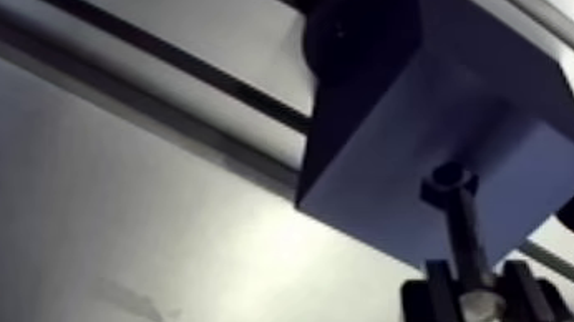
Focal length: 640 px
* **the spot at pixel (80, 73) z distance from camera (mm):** 278
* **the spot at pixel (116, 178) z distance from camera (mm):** 293
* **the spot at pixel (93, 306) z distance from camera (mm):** 354
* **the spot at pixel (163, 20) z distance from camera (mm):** 255
